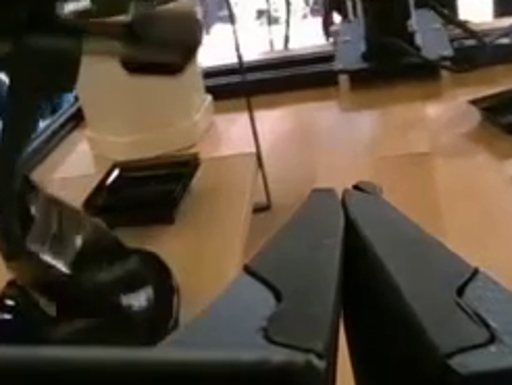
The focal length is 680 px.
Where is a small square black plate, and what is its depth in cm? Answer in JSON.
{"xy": [136, 196], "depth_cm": 43.5}
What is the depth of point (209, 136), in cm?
67.7
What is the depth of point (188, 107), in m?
0.66
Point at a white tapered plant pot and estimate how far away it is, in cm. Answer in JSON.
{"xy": [144, 111], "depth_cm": 63.4}
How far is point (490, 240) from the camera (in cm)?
43.1
